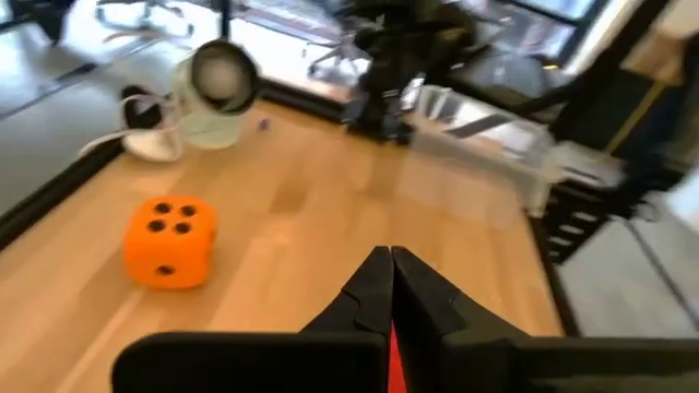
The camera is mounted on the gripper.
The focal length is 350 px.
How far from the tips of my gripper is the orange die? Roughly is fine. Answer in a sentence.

The gap is 12 inches.

